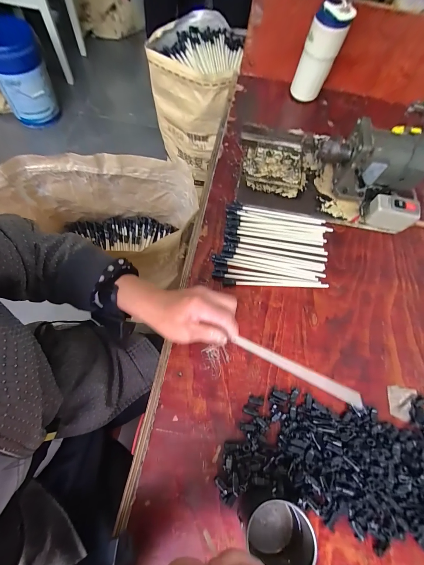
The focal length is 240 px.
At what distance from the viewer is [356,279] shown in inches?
19.75

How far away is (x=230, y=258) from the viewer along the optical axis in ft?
1.570

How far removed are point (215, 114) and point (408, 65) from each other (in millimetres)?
496

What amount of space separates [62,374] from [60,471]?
144 mm

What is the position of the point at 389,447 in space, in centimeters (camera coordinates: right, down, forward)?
(25.8, 24.7, 34.5)

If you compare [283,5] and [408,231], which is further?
[283,5]

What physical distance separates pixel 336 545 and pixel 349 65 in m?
1.018

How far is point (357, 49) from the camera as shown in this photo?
2.329 ft

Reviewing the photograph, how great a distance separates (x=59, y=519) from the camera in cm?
28.2

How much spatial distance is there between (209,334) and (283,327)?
167mm

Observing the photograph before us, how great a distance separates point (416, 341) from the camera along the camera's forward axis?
1.482 ft

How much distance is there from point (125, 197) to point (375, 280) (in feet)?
2.052

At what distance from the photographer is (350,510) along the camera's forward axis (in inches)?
11.90

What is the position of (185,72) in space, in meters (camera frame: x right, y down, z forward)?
(-0.084, -0.573, 0.770)

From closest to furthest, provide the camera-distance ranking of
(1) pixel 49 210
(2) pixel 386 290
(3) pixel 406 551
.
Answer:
(3) pixel 406 551
(2) pixel 386 290
(1) pixel 49 210

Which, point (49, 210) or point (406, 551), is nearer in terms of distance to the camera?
point (406, 551)

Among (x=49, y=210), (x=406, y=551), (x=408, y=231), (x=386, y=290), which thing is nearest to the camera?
(x=406, y=551)

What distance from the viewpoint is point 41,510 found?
0.280 meters

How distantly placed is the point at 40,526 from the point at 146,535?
0.161 m

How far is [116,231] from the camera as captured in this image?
29.72 inches

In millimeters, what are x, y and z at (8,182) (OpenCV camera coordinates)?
(-439, -206, 518)

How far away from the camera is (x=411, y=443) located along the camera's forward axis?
0.357 meters

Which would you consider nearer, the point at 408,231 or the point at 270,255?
the point at 270,255
